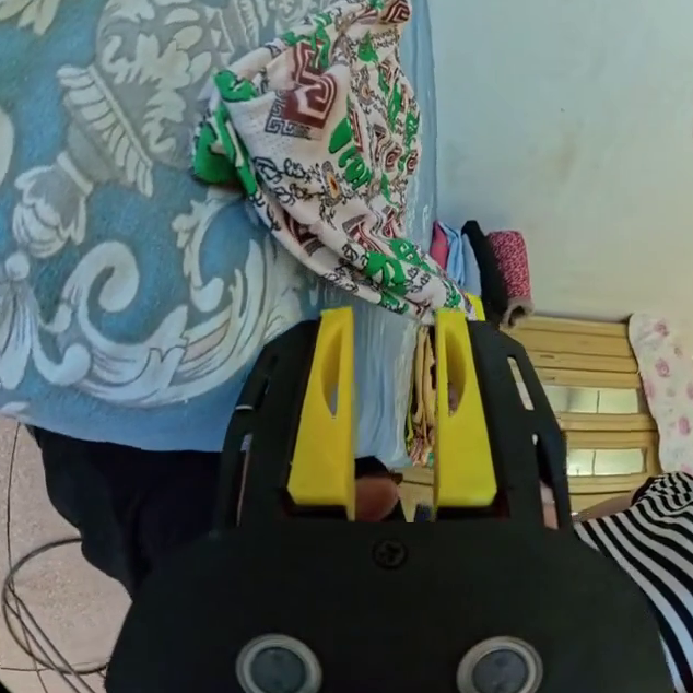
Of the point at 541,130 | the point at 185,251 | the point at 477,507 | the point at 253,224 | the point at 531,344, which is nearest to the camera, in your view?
the point at 477,507

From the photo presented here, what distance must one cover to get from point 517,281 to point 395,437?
28.07 inches

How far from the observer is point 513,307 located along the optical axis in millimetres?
936

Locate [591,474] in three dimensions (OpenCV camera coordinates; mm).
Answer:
(1299, 737, 1246)

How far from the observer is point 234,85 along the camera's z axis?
0.258ft

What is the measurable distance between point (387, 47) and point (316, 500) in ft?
1.15

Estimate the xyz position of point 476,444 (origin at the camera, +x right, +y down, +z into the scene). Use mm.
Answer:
(32, 25, 70)

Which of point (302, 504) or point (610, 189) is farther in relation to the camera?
point (610, 189)

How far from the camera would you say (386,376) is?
46.4 cm

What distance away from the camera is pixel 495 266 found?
0.97 m

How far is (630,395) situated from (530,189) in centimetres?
137.9

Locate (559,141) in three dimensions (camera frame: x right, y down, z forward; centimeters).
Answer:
(65.8, -64.9, 68.1)

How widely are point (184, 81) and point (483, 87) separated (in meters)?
0.95

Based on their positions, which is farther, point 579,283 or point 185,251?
point 579,283

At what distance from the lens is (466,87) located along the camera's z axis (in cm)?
63.3

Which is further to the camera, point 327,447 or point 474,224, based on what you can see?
point 474,224

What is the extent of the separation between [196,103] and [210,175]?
0.03 metres

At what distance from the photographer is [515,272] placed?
940 mm

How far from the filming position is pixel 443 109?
0.72 meters

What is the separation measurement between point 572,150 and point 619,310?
4.108 ft

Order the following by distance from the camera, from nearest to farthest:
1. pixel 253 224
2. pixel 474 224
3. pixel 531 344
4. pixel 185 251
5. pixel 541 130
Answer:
pixel 185 251 < pixel 253 224 < pixel 541 130 < pixel 474 224 < pixel 531 344

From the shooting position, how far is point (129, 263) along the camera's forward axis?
0.230ft

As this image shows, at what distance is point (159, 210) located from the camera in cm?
7.6
